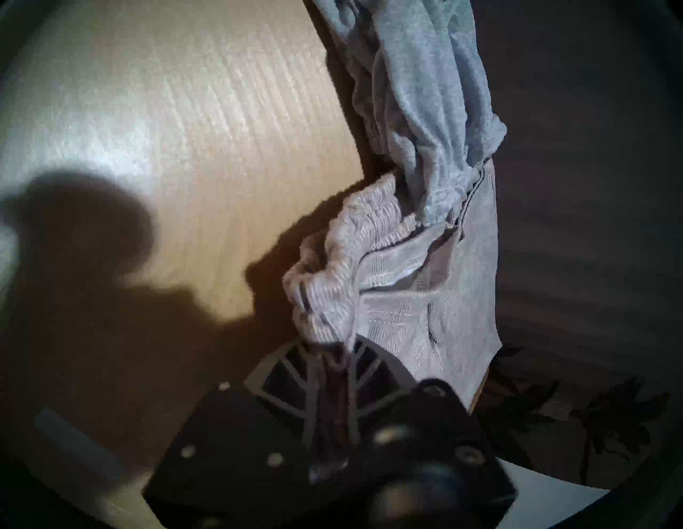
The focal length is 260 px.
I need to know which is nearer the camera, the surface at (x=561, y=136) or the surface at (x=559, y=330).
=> The surface at (x=561, y=136)
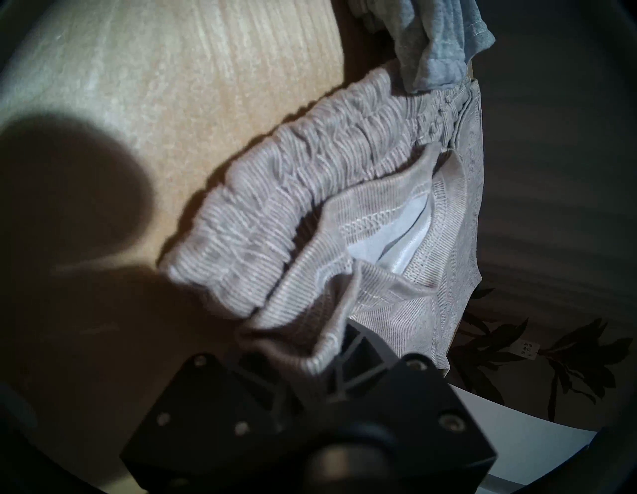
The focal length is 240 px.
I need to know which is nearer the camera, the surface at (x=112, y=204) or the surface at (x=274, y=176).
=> The surface at (x=112, y=204)
